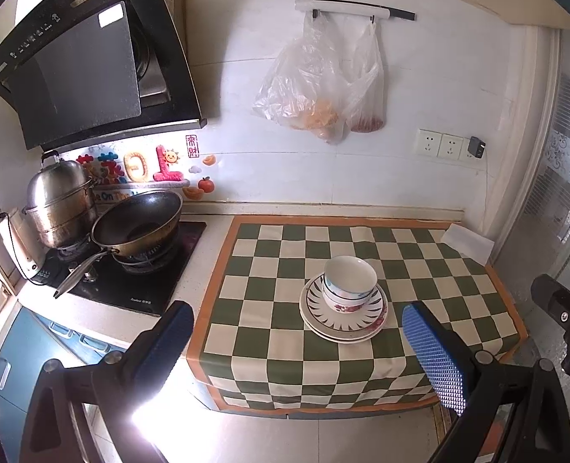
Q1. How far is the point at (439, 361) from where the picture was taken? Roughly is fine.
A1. Somewhere near 0.08 metres.

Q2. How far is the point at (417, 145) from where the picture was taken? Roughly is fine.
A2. Somewhere near 0.72 metres.

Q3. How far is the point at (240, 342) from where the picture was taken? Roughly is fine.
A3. Somewhere near 0.52 metres.

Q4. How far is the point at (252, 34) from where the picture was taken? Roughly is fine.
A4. Somewhere near 0.56 metres.

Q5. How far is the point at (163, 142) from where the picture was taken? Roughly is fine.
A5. Somewhere near 0.77 metres.

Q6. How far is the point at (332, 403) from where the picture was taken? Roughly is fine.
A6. Somewhere near 0.58 metres.

